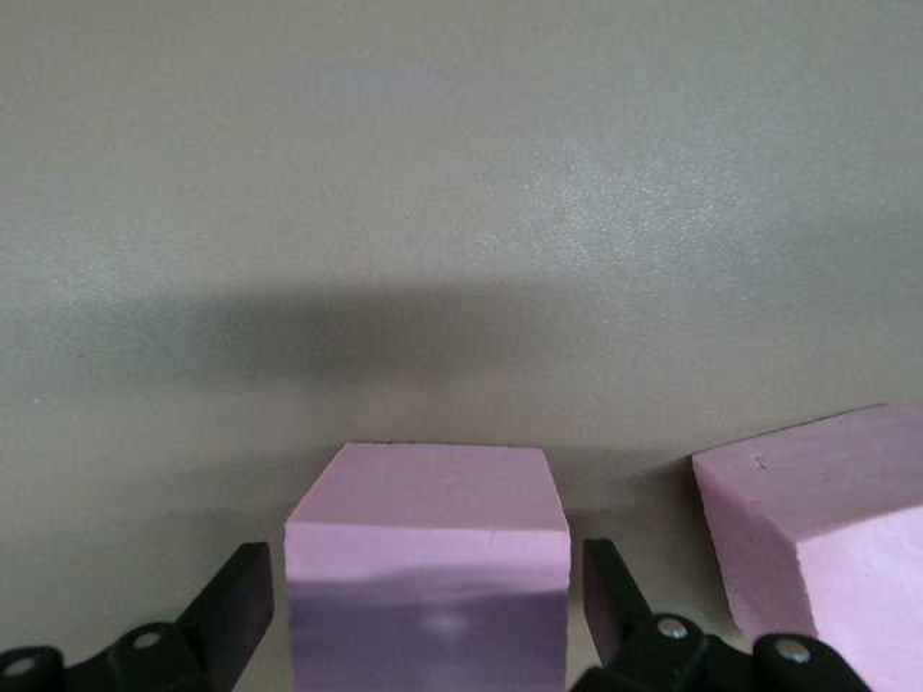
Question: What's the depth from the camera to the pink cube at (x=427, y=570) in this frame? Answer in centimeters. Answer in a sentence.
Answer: The depth is 11.9 centimeters.

